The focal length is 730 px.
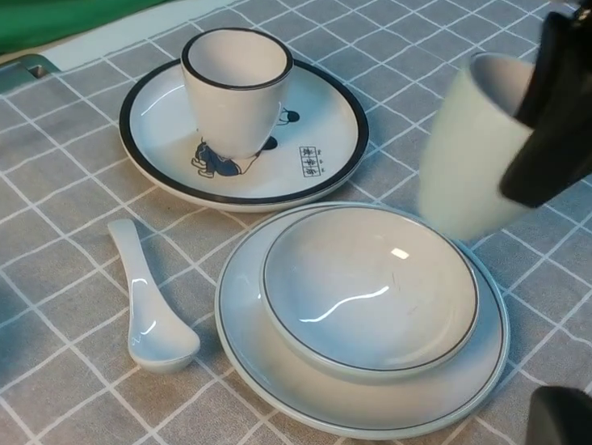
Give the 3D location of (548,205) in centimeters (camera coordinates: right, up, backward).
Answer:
(19.4, 1.3, -55.9)

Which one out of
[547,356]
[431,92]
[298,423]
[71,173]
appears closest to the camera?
[298,423]

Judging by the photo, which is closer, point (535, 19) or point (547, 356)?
point (547, 356)

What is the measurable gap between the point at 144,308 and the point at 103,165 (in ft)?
0.471

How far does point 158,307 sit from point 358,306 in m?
0.125

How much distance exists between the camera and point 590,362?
0.457 m

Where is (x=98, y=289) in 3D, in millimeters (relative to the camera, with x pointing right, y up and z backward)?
(-126, -43, -465)

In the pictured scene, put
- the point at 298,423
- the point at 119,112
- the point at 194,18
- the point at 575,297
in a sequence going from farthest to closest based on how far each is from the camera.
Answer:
the point at 194,18
the point at 119,112
the point at 575,297
the point at 298,423

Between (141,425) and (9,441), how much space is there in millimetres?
69

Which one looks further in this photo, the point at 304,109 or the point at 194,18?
the point at 194,18

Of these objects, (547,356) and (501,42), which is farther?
(501,42)

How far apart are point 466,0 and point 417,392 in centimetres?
49.4

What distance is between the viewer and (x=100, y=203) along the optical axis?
517 millimetres

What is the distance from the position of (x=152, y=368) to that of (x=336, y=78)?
339mm

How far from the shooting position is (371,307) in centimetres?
46.2

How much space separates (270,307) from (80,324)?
0.409 ft

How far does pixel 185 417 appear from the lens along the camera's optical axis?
16.01 inches

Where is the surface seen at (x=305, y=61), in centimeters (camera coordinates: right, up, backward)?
(0.9, 14.5, -66.7)

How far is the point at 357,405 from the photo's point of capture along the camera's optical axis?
0.408 m

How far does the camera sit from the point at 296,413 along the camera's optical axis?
39.2cm

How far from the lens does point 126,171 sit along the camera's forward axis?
54.3 centimetres

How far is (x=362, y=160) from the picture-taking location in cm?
55.9

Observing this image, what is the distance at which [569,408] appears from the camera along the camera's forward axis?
4.10 inches
